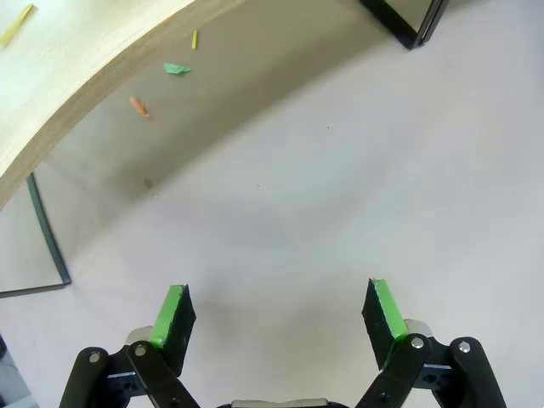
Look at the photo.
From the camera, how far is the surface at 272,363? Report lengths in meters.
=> Roughly 0.228 m.
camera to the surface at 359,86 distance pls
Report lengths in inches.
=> Depth: 9.3 in.
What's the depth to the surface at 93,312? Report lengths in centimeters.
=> I'd say 25.1 cm.
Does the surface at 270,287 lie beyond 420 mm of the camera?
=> no
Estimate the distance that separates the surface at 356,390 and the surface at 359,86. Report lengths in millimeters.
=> Just about 254 mm.
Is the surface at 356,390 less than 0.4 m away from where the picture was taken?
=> yes
